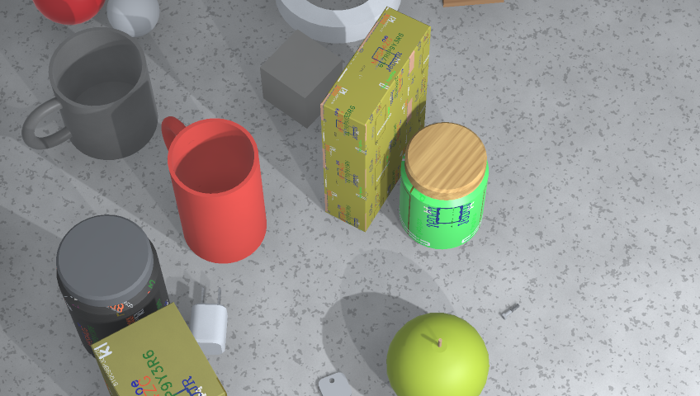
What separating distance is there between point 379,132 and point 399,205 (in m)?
0.104

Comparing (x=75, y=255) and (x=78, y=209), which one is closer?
(x=75, y=255)

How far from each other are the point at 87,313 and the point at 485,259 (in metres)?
0.317

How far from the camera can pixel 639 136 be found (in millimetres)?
1271

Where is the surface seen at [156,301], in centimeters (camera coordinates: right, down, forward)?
(-13.8, 7.4, 111.9)

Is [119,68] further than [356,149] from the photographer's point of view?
Yes

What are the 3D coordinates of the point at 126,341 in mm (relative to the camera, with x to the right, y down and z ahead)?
(-155, 99, 1086)

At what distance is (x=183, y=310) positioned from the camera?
1202 millimetres

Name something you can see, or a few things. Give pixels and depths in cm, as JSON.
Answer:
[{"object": "box", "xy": [374, 117], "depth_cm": 109.8}, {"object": "plug", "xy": [210, 325], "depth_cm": 116.6}]

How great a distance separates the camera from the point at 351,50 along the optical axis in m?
1.312

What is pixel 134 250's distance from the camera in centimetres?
109.0

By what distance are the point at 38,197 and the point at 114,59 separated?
127 millimetres

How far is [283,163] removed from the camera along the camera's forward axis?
1.262m

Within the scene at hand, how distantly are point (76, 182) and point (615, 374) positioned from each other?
0.450m

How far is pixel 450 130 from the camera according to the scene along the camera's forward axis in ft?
3.821

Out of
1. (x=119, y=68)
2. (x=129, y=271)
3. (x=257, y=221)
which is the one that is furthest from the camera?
(x=119, y=68)

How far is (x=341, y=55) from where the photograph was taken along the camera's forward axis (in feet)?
4.298

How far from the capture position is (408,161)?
3.782 ft
